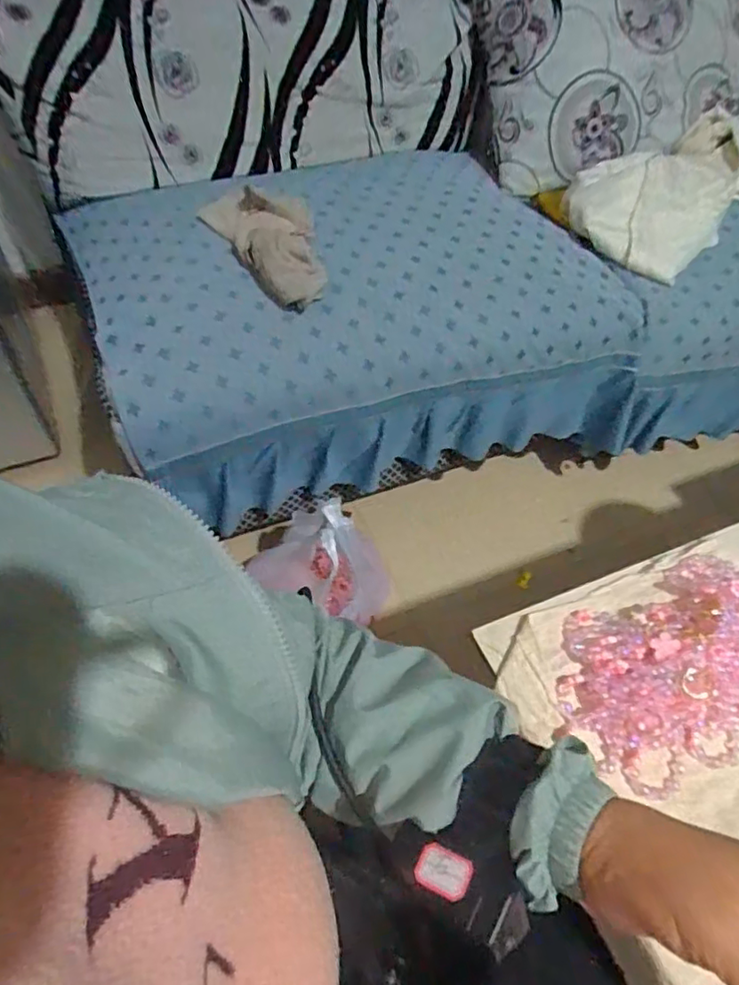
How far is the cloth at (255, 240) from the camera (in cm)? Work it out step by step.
Edges: (229, 193), (320, 297)
Actual span: about 21.3 cm
Span in pixels = sqrt((320 - 229)^2 + (297 - 193)^2) = 138 px
Focal length: about 590 px
Depth = focal length * actual span / span in pixels = 590 * 21.3 / 138 = 91.1 cm
